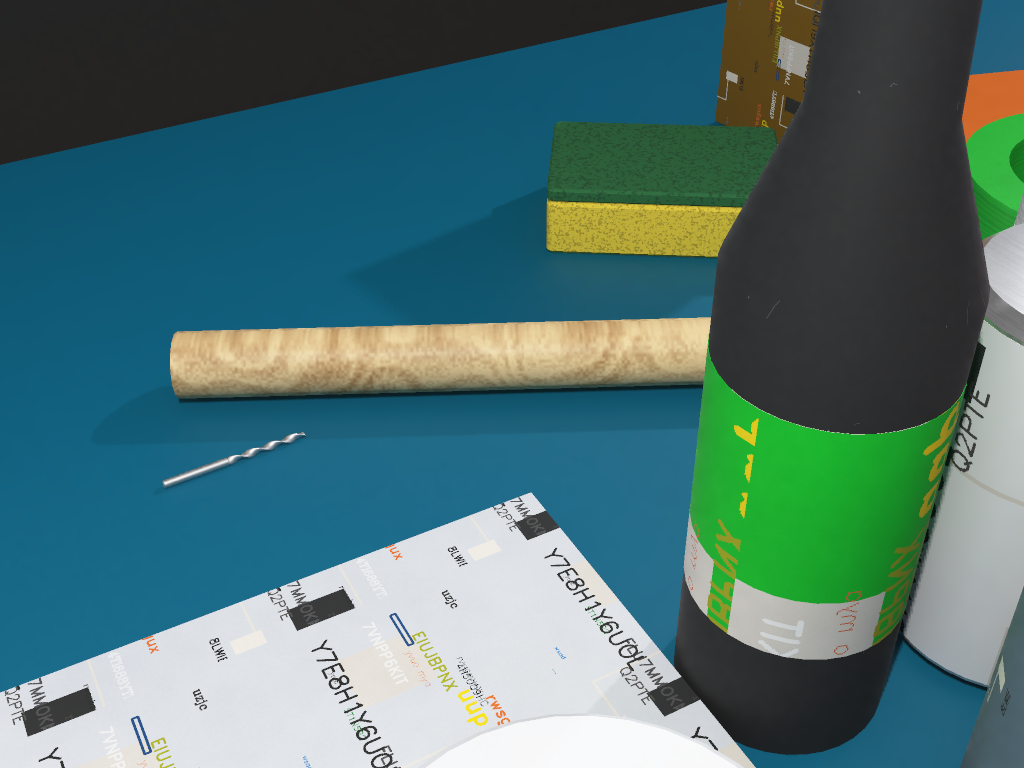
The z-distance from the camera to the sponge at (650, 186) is 21 inches.
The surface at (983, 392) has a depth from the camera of 12 inches.
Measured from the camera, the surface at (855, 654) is 13 inches away.
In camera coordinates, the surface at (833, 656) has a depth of 13 inches.
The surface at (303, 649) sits 14 inches from the camera.
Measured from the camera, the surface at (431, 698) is 14 inches away.
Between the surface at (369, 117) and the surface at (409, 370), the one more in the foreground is the surface at (409, 370).
